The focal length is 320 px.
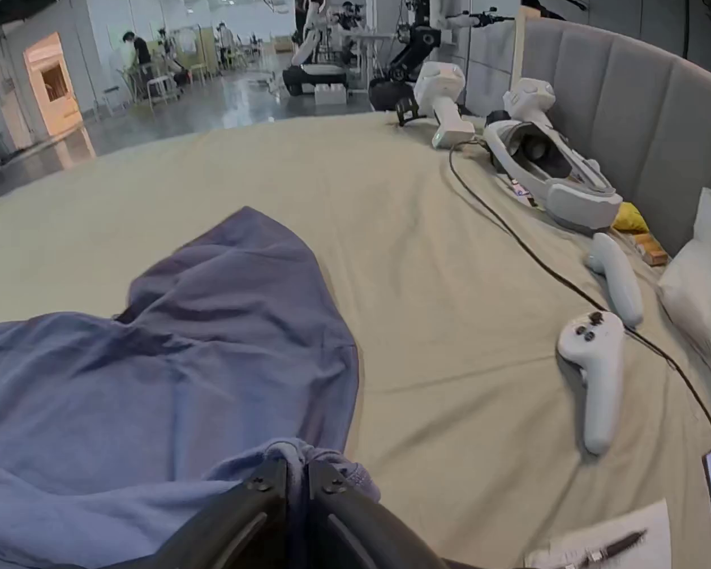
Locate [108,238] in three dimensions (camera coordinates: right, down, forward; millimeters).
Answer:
(-344, -77, 362)

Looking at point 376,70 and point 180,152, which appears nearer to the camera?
point 180,152

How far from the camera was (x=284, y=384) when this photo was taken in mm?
208

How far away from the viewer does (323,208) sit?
40.8 cm

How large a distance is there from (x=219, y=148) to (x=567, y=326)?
0.683 m

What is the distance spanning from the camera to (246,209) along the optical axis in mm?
347

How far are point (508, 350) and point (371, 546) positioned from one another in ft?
0.776

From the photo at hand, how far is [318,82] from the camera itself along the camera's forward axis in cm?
310.7

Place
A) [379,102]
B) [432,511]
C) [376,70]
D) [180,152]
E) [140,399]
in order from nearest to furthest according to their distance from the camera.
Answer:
[432,511]
[140,399]
[180,152]
[379,102]
[376,70]

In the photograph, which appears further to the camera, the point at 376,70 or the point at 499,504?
the point at 376,70

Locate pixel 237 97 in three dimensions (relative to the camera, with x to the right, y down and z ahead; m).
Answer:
(-1.414, -2.481, 3.568)

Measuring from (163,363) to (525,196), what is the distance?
21.24 inches

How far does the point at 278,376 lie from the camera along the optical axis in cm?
21.2

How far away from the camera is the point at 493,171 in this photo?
54.2cm

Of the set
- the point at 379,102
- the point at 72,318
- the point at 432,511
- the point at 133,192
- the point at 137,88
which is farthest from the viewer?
the point at 137,88

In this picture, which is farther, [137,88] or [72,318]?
[137,88]

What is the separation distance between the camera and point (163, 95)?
4.130 meters

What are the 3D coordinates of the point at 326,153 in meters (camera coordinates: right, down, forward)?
(-0.047, -0.241, 0.563)

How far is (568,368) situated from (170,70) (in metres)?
6.825

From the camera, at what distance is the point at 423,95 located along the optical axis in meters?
0.635

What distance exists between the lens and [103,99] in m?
4.197

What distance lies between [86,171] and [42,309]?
1.951 ft

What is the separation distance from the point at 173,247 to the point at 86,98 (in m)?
7.246
